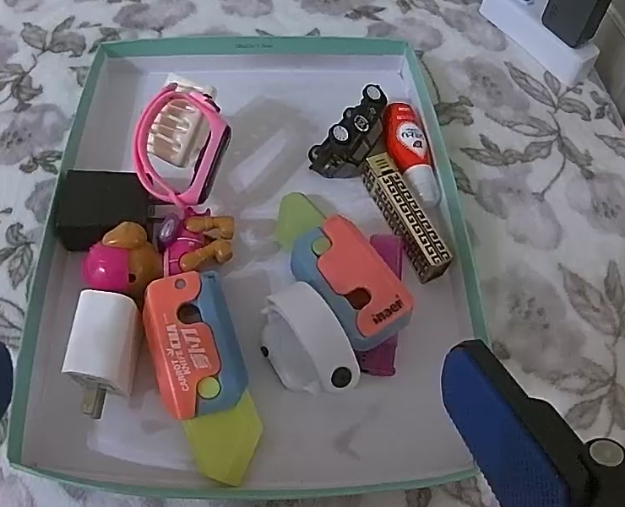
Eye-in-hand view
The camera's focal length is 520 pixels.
- Point (394, 72) and point (155, 337): distance in meters?
= 0.261
- Of point (394, 72) and point (197, 461), is the latter farther from the camera?
= No.
- Taking depth into account, what's the distance between point (344, 250) and point (600, 181) in meters?
= 0.222
- Hey, which is nearer the camera, point (155, 337) or point (344, 250)?
= point (155, 337)
- Range to point (422, 190) in meters?
= 0.306
- Are the camera and point (409, 162) separated by more than 0.44 meters?
= No.
- Less than 0.1 meters between the lens and point (600, 181)?
= No.
